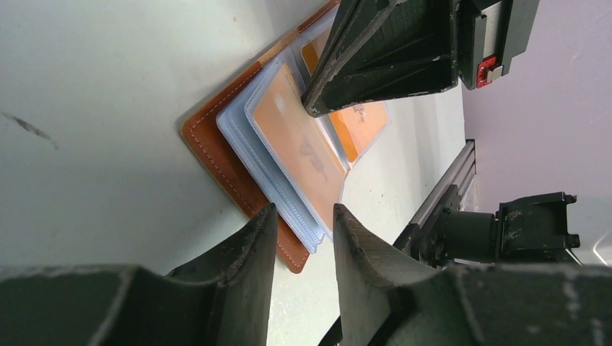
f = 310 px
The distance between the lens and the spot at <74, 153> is 4 inches.
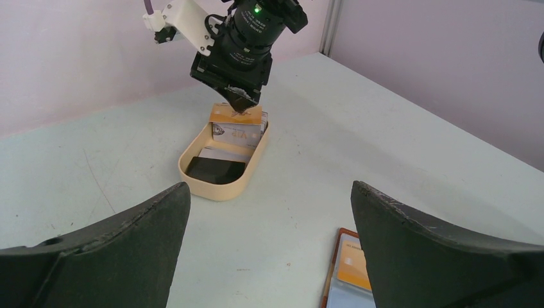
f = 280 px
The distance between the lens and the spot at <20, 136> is 18 inches.
